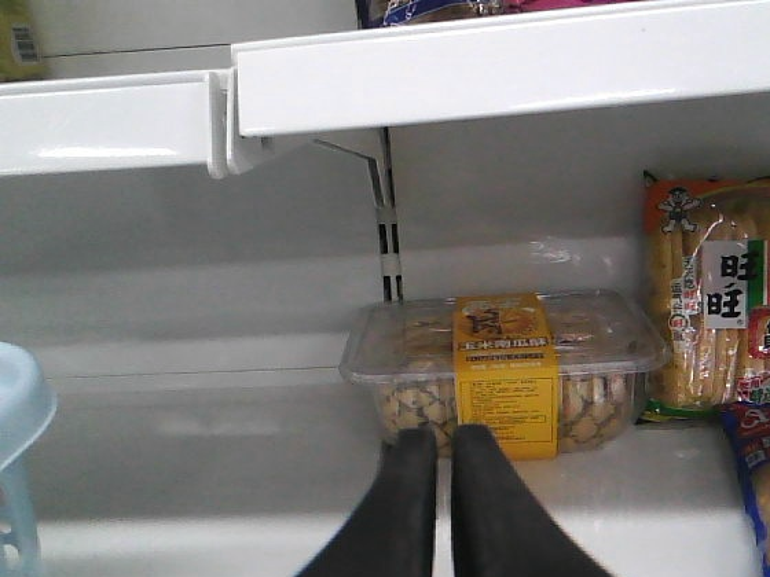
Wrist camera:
<question>If air were blown at the basket at (15, 414) from the photo's middle outward, which way would the basket at (15, 414) be pushed, right or left?
[A] right [B] left</question>
<answer>[B]</answer>
<question>Measuring sideways from the basket at (15, 414), which edge of the frame, right or left, could a ruler reach only in the longest distance?
[A] left [B] right</question>
<answer>[B]</answer>
